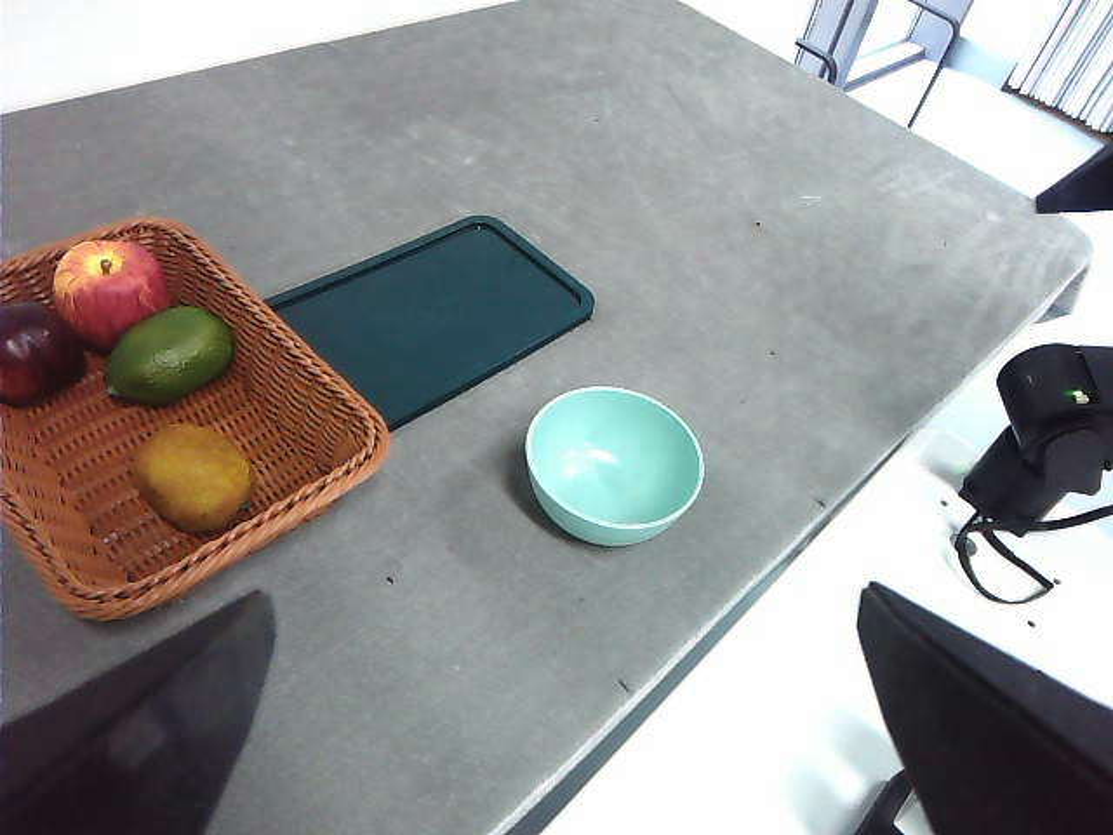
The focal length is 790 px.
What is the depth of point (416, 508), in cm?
53.6
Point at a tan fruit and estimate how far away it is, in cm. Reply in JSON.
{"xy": [192, 475], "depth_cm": 45.9}
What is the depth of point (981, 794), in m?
0.092
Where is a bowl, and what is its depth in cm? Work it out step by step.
Location: (614, 463)
Opposite edges: (614, 388), (614, 547)
Apparent size = 547 − 388 = 159 px
Real size ≈ 11.5 cm
Depth = focal length × real size ÷ apparent size = 790 × 11.5 ÷ 159 = 57.1 cm
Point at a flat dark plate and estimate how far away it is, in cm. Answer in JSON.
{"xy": [435, 313], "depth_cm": 66.2}
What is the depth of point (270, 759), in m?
0.418
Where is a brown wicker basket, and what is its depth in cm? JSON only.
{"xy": [261, 435], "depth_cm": 54.3}
